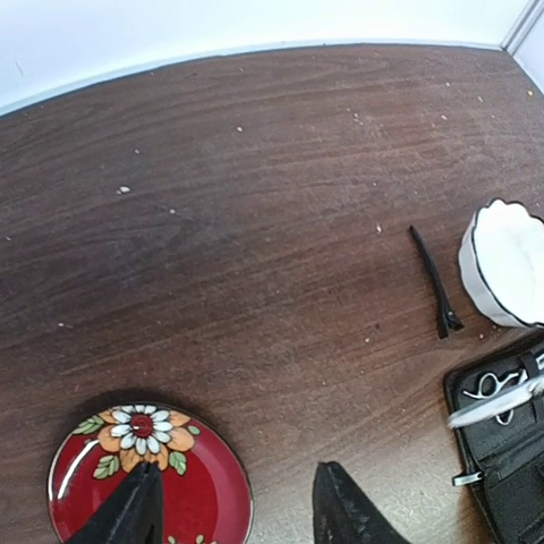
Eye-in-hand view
Would a person facing the camera need to reach to their right to get the scissors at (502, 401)?
1) yes 2) no
Answer:
2
Which side of the frame should the arm head for if it wants to touch the scissors: right or left?
1) right 2) left
Answer:
1
If the white bowl at (512, 274) were slid sideways to the nearer side edge of the photo, which edge would it reach, right or left?
1) left 2) right
Answer:
2
